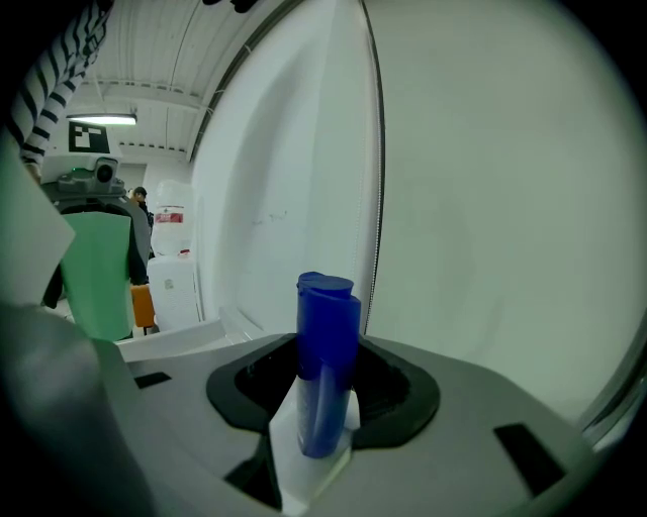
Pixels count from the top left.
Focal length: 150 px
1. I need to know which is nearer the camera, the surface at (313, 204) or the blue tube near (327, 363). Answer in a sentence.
That's the blue tube near (327, 363).
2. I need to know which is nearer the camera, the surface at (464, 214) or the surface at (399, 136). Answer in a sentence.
That's the surface at (464, 214).
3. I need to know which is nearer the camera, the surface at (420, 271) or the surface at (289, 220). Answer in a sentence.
That's the surface at (289, 220).
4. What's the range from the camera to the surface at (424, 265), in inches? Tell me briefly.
Depth: 8.9 inches.
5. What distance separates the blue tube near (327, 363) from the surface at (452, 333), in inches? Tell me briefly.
About 9.9 inches apart.
